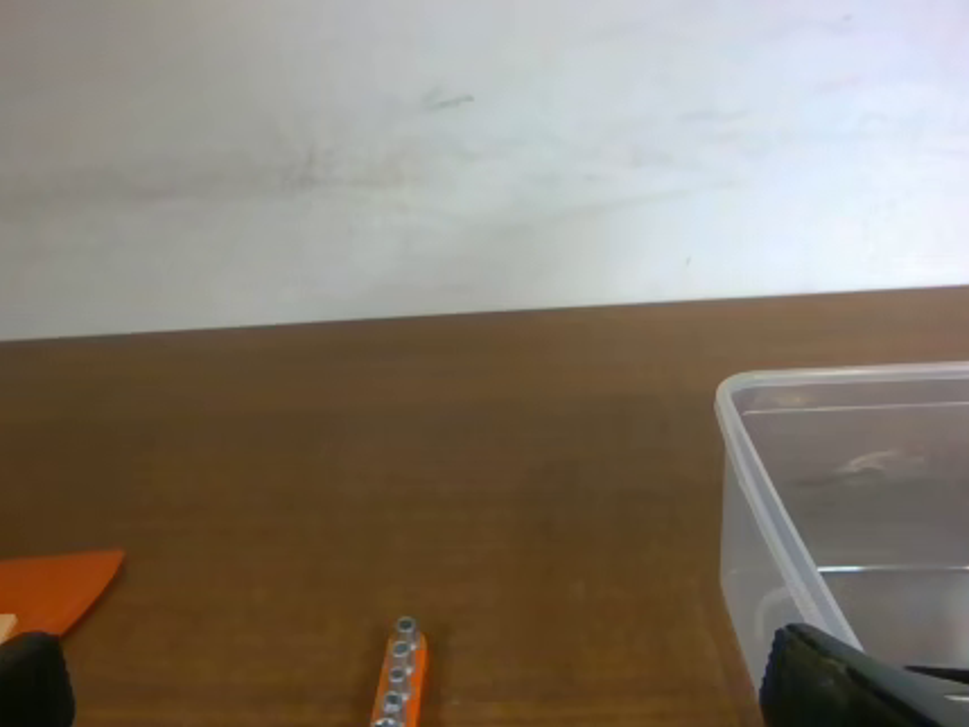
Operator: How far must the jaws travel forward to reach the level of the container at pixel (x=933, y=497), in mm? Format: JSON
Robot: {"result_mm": 196}
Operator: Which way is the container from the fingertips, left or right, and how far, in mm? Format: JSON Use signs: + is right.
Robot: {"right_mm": 222}
